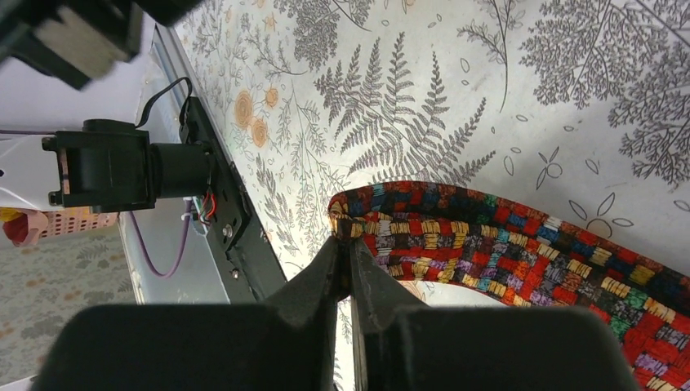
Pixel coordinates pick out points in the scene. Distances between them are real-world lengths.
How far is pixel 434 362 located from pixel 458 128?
0.585 ft

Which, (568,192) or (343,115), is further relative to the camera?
(343,115)

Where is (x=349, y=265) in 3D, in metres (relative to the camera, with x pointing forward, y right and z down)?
(0.128, 0.001, 0.026)

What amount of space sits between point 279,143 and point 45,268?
85.31 inches

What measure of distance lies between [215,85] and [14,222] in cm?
64.0

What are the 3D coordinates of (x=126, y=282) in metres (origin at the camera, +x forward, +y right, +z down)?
(1.974, -1.227, 0.487)

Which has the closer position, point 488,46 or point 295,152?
point 488,46

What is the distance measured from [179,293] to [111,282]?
68.82 inches

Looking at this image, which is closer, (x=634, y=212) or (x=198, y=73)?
(x=634, y=212)

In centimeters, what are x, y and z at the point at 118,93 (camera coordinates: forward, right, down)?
(62.1, -39.8, -18.0)

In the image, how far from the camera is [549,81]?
160 mm

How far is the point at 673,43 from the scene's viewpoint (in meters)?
0.130

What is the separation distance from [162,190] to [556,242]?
364mm

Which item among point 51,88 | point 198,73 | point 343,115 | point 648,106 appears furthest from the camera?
point 51,88

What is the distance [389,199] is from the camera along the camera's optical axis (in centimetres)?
15.4

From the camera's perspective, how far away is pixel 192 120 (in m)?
0.451

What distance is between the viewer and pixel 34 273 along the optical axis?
5.871 ft

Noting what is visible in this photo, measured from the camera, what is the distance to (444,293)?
0.679 ft

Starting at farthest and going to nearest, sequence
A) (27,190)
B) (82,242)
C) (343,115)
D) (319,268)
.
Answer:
(82,242)
(27,190)
(343,115)
(319,268)

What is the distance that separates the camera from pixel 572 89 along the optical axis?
0.504 feet

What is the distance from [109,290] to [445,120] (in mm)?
2235

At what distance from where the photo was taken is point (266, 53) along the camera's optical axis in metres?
0.330

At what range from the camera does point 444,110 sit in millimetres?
200
